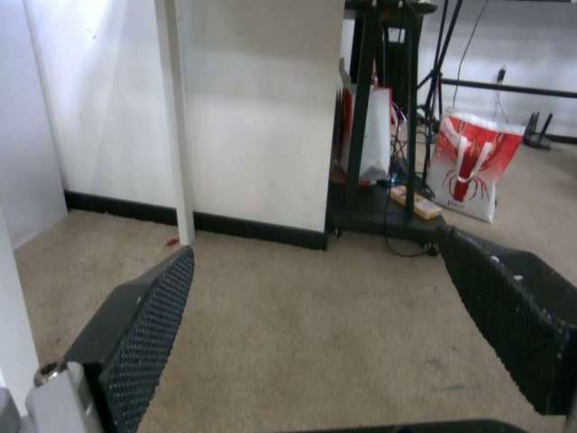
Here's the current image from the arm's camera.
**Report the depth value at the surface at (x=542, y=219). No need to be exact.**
1343 millimetres

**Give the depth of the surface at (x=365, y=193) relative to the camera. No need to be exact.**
1123 millimetres

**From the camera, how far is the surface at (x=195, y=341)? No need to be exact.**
641 millimetres

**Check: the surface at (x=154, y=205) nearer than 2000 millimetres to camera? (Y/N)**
Y

